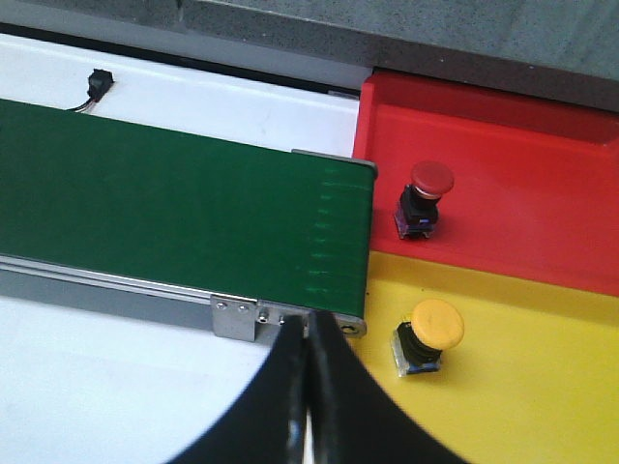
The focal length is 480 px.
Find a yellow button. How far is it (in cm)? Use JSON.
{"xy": [437, 323], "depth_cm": 33.5}
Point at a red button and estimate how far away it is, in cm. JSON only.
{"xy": [430, 176], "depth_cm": 41.1}
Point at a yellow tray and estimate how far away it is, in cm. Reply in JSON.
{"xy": [525, 391], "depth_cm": 38.7}
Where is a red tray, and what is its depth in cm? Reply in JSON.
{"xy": [529, 212], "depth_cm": 50.0}
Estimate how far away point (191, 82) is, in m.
0.566
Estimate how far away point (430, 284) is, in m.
0.431
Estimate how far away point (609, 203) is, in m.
0.520
